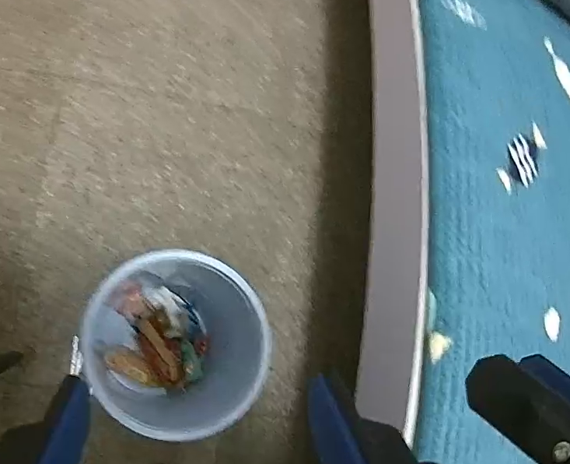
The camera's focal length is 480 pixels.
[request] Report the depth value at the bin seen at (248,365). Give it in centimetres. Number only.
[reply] 64.9
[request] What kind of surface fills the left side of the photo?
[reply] A brownish, speckled floor
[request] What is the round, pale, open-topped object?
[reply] A bin with some litter in it
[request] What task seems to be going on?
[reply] A gripper seems to be putting litter into a bin or taking it out.
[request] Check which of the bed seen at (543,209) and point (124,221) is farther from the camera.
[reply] point (124,221)
